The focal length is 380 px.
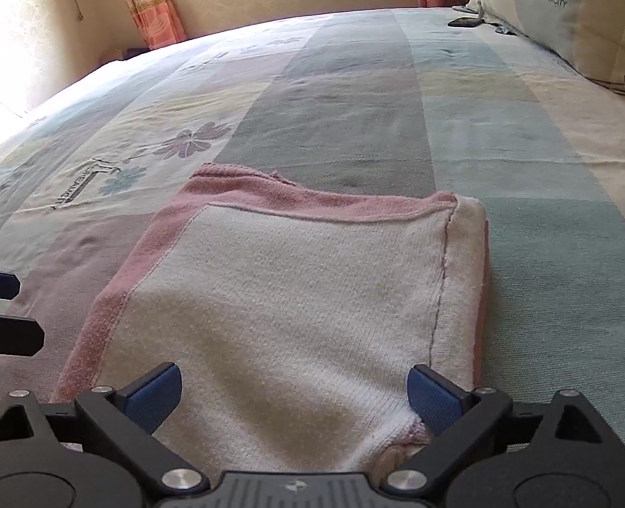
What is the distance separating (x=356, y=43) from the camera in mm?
747

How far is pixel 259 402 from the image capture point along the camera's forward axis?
6.26 inches

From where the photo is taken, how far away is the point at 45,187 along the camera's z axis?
0.507 m

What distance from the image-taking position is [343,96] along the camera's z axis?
50.5 cm

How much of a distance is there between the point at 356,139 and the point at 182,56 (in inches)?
37.14

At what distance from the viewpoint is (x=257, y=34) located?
42.01 inches

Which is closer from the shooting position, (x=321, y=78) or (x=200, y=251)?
(x=200, y=251)

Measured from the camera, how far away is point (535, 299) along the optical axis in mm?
215

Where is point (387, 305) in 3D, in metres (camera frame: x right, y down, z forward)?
(0.037, 0.025, 0.186)

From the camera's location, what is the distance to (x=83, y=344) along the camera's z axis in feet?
0.612

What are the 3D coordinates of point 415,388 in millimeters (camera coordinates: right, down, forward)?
(38, 49, 131)

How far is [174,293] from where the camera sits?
7.83 inches

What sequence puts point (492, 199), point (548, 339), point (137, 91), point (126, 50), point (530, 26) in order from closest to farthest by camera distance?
point (548, 339) → point (492, 199) → point (530, 26) → point (137, 91) → point (126, 50)

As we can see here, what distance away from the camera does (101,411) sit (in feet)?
0.242

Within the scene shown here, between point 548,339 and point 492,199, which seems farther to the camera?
point 492,199

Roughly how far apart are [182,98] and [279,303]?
1.994ft

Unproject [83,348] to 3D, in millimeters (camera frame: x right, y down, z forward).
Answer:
(-130, 52, 185)

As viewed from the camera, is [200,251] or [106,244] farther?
[106,244]

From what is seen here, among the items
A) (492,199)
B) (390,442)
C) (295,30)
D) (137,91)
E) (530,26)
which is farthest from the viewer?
(295,30)

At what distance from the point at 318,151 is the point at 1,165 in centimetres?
88.6

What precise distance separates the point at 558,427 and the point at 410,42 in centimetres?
82.3

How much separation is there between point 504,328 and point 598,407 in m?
0.077

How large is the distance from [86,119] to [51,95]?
1744 millimetres
